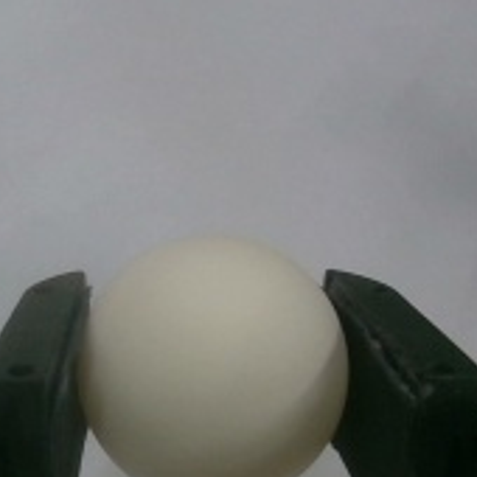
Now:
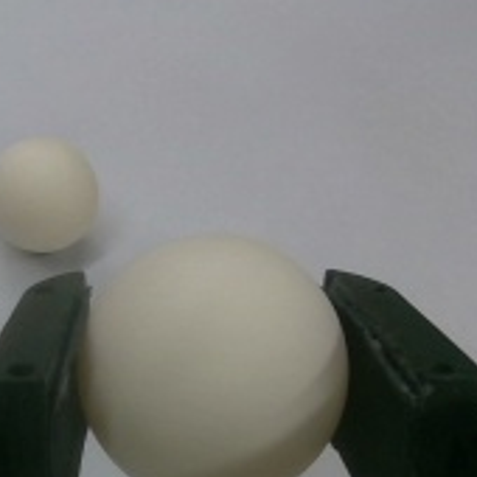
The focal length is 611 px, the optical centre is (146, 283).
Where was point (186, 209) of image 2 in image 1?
out of view
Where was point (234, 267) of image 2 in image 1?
moved
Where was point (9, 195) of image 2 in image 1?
out of view
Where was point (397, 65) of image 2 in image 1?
[191, 9]
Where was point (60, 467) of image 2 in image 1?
on the gripper
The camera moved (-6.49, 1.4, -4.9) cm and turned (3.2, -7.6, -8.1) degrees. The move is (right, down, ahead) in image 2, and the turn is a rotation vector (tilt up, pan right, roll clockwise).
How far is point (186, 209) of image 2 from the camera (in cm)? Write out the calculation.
Same point in image 1: out of view, so can't triangulate
Depth by eye: about 25.3 cm
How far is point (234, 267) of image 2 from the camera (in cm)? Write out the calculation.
Same point in image 1: it moved, so can't triangulate
Depth by eye: about 7.2 cm
